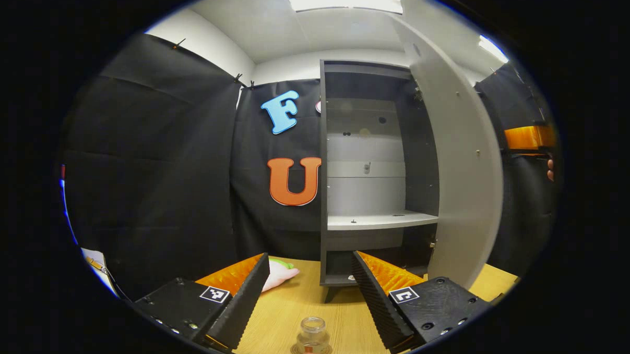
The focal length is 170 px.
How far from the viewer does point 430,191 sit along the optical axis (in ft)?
1.488

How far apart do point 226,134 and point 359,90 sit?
2.699ft

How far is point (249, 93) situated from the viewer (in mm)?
1063

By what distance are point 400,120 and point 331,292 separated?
2.839 ft

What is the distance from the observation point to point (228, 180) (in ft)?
3.076

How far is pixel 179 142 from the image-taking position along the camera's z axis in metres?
0.630

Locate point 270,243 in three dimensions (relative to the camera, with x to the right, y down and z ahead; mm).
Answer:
(-266, 448, 900)

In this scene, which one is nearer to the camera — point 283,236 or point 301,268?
point 301,268

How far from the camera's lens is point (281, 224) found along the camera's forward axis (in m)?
0.892

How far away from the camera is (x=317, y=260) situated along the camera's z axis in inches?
32.34

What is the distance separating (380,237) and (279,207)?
56.4cm

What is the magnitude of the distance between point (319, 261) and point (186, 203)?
791 millimetres

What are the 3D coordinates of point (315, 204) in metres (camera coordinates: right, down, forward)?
(0.003, 0.166, 0.871)

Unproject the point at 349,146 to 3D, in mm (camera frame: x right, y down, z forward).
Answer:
(148, -151, 698)

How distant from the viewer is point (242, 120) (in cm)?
102.4

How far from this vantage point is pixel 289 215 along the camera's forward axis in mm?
889

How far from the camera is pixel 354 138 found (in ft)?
2.295

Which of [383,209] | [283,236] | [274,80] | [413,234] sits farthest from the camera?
[274,80]

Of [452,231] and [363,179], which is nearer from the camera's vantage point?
[452,231]

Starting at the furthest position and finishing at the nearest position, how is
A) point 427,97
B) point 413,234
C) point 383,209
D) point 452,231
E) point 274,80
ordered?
point 274,80 → point 383,209 → point 413,234 → point 427,97 → point 452,231

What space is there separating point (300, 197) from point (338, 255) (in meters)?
0.416

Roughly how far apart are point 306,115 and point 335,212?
0.706 metres

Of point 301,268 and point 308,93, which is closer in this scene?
point 301,268
